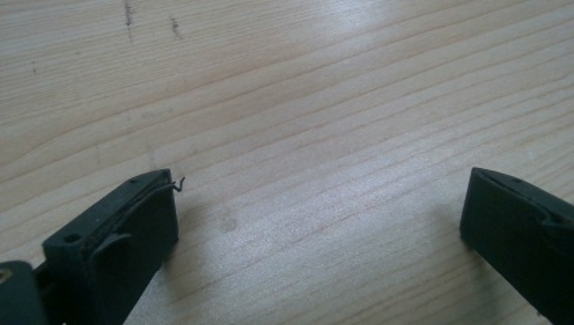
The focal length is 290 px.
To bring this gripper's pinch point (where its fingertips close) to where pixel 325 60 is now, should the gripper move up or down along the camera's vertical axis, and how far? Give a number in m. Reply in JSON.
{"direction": "up", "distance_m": 0.054}

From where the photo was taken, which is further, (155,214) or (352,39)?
(352,39)

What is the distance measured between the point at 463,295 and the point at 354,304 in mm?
36

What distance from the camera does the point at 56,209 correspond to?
0.342 feet

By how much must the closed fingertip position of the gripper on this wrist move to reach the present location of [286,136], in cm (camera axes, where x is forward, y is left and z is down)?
(0.3, 1.0, -1.8)

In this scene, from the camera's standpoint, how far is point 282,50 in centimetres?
13.5

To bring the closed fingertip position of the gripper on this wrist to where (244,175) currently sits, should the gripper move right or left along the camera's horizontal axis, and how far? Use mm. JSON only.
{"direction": "left", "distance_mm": 26}

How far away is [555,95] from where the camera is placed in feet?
0.418

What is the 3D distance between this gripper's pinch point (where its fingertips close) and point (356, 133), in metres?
0.027

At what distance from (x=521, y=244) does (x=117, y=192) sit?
0.098 meters

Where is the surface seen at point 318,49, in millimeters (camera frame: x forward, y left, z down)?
(136, -15, -53)

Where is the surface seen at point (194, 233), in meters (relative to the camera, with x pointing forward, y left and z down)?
(0.101, 0.032, 0.024)

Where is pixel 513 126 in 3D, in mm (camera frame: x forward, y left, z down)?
(121, -94, -15)

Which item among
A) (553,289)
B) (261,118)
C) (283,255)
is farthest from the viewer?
(261,118)

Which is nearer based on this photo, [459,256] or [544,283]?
[544,283]

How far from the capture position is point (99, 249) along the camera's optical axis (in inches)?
2.22

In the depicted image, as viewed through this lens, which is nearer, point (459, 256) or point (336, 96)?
point (459, 256)

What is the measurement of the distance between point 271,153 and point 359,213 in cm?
3.9

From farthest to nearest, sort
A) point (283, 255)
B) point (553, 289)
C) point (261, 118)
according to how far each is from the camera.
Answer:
point (261, 118) → point (283, 255) → point (553, 289)

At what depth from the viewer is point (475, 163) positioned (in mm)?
113

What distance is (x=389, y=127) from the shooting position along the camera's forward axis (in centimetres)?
11.9

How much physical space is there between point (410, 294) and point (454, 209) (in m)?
0.035

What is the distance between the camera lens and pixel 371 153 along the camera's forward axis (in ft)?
0.374

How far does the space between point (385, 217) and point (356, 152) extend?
0.027 metres

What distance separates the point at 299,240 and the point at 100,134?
8.9 centimetres

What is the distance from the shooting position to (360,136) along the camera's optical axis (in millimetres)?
117

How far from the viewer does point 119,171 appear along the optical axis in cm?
11.0
